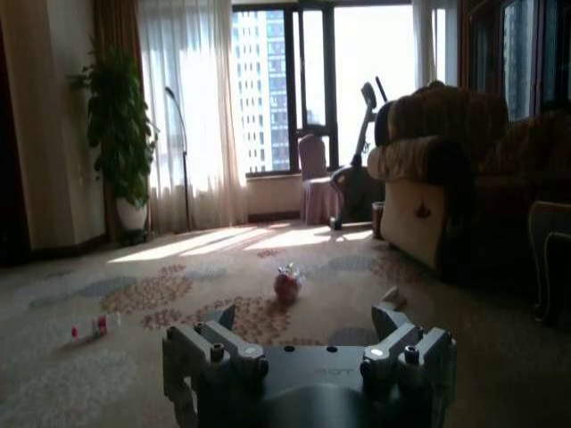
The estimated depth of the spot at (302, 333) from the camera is 1.33 m.
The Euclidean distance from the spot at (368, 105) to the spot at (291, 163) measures 1.28 m.
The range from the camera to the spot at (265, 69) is 4.15 m.
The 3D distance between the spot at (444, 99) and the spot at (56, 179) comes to 3.64 m.
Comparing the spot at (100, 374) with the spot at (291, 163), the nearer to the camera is the spot at (100, 374).
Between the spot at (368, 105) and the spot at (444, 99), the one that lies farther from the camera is the spot at (368, 105).
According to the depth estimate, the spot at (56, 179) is 2.92 m from the camera.
